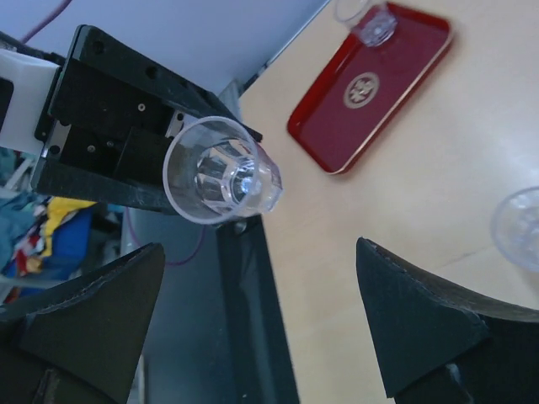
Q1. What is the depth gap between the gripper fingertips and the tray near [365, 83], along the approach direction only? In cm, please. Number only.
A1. 35.5

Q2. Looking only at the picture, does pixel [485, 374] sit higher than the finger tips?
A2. no

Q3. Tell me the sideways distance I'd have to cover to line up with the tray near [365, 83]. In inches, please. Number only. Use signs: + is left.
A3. -5.6

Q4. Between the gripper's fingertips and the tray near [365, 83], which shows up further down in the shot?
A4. the gripper's fingertips

